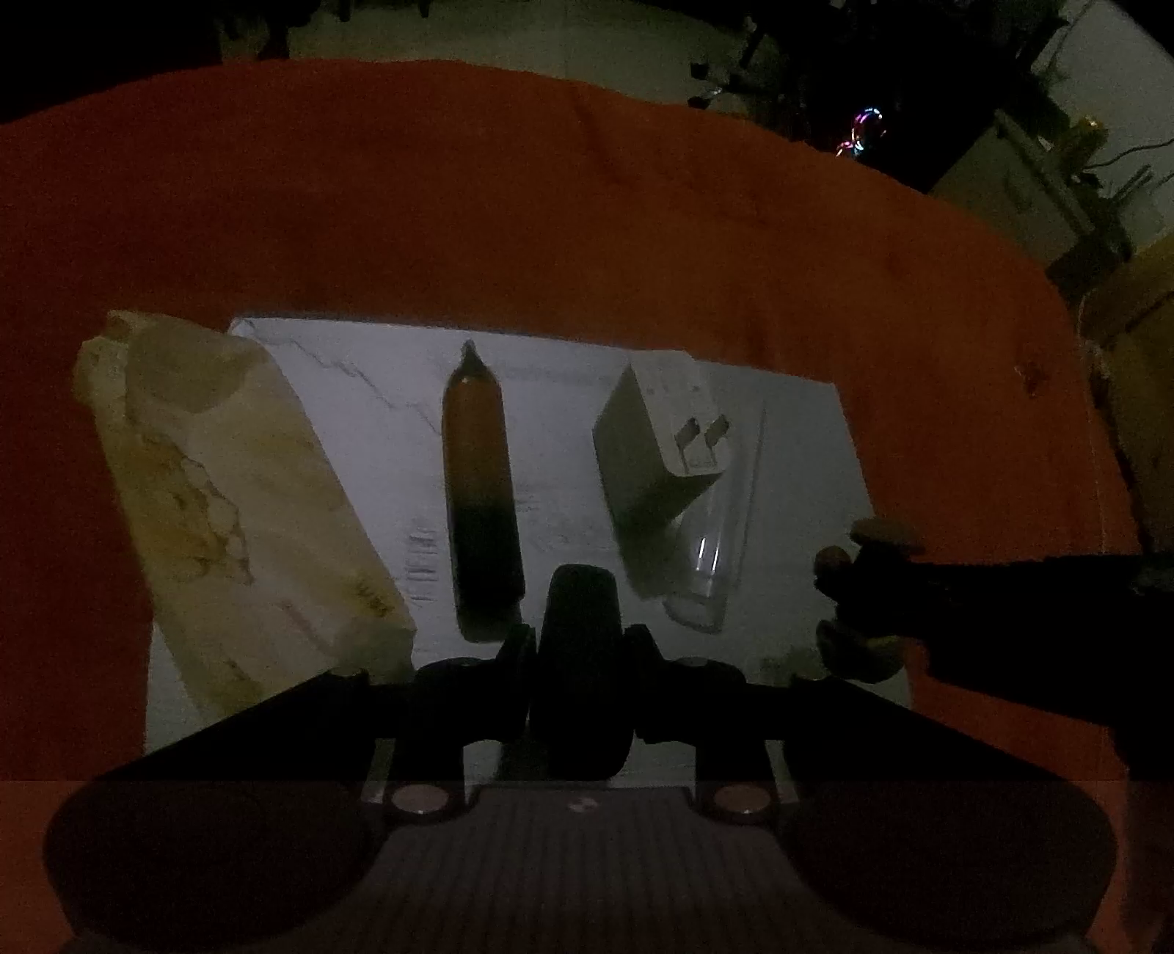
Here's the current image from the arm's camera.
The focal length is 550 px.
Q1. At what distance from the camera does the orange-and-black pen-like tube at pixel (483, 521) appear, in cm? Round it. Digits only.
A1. 20

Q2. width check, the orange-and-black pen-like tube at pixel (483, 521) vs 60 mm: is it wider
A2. nope

